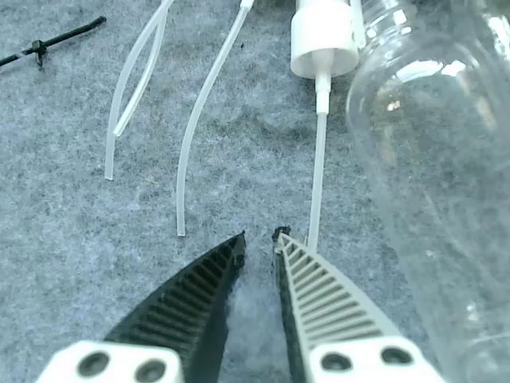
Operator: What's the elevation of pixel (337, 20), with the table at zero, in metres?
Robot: about 0.020 m
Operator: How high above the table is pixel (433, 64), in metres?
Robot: about 0.016 m
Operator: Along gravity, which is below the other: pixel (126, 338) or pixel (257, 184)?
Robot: pixel (257, 184)
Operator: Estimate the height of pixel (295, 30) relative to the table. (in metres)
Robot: about 0.016 m
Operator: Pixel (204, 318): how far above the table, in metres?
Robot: about 0.047 m
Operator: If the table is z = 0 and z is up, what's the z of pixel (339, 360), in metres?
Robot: about 0.052 m
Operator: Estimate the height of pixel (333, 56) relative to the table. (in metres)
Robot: about 0.018 m
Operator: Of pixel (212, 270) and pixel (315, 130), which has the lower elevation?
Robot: pixel (315, 130)
